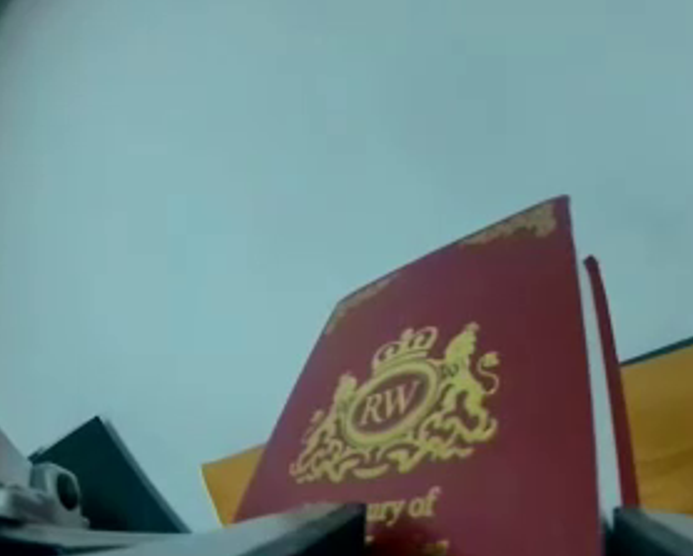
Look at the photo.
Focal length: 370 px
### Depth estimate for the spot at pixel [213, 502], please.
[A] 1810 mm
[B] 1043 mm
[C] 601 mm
[B] 1043 mm

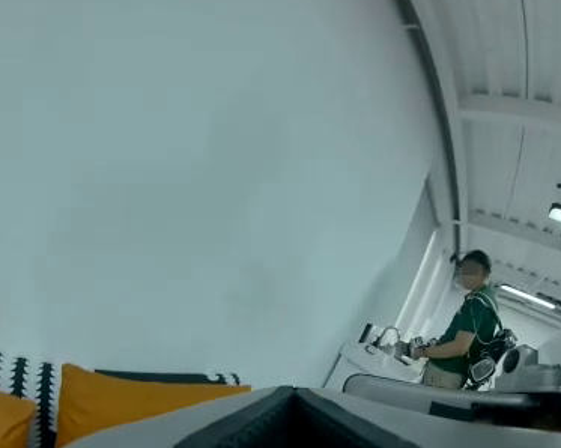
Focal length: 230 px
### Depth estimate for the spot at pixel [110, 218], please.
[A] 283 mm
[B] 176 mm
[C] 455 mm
[C] 455 mm

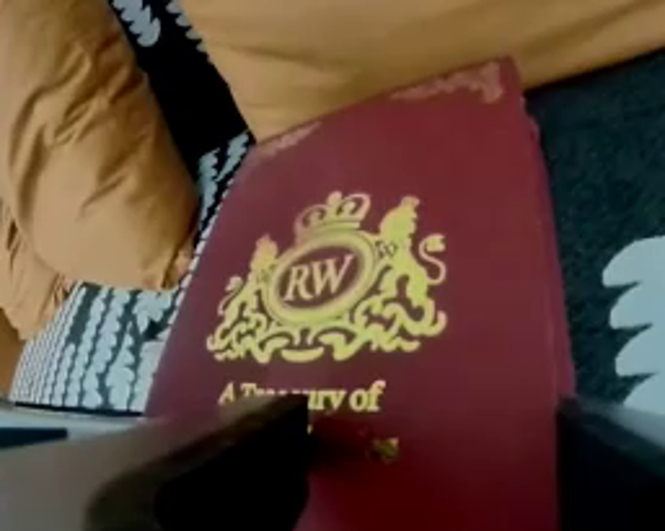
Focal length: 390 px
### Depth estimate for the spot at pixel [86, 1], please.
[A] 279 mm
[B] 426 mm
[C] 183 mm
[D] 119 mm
[A] 279 mm

